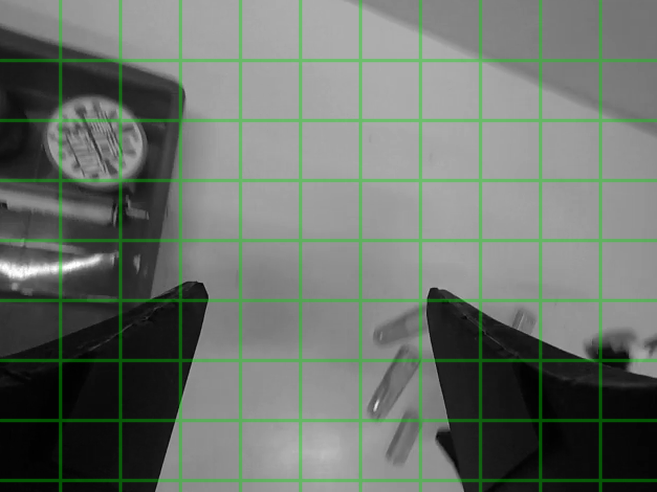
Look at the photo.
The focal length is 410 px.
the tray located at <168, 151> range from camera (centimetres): 29.4
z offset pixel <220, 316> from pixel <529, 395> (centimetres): 31.4
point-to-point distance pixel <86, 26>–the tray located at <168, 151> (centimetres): 15.9
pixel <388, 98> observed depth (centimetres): 46.4
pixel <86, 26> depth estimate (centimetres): 34.8
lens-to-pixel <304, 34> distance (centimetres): 42.6
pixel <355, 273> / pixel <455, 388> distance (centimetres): 32.7
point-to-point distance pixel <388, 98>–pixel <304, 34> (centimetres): 11.4
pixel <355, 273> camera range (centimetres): 44.2
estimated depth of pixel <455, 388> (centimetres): 11.5
